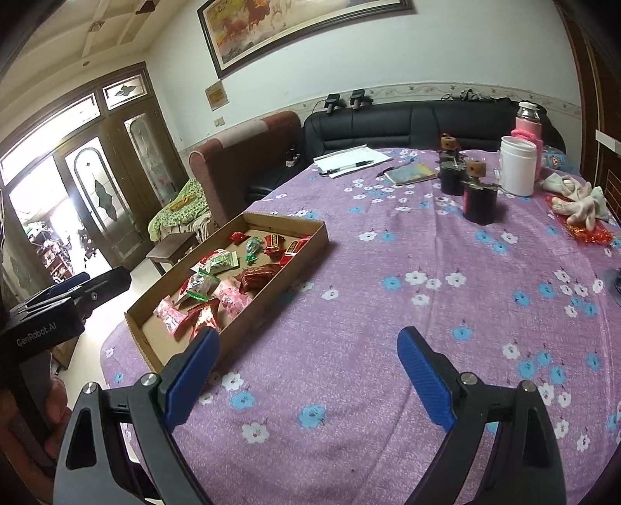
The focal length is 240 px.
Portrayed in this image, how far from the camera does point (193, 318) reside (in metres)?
0.280

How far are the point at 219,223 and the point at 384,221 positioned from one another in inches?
54.63

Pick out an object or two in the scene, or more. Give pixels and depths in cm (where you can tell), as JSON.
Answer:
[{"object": "white container", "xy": [518, 165]}, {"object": "pink flask", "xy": [528, 122]}, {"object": "tray", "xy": [272, 295], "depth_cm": 28.0}]

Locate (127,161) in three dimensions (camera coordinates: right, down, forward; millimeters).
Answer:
(-2307, -1266, 2181)

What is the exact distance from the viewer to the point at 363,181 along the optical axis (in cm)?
52.0

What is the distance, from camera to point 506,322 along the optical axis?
17.5 centimetres

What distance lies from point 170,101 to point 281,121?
81.70 inches

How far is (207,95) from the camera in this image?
2002 mm

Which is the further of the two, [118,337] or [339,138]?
[339,138]

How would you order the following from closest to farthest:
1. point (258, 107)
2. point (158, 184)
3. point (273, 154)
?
point (273, 154) → point (258, 107) → point (158, 184)

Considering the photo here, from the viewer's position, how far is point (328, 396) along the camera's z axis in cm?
18.4

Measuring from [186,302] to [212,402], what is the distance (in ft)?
0.604

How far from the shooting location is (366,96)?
1.380 m

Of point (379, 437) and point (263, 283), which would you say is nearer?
point (379, 437)

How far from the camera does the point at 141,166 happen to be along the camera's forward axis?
2365 mm

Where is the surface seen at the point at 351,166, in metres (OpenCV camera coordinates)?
(0.115, -0.255, 0.606)

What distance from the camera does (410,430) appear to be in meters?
0.139

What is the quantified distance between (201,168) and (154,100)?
2460 mm
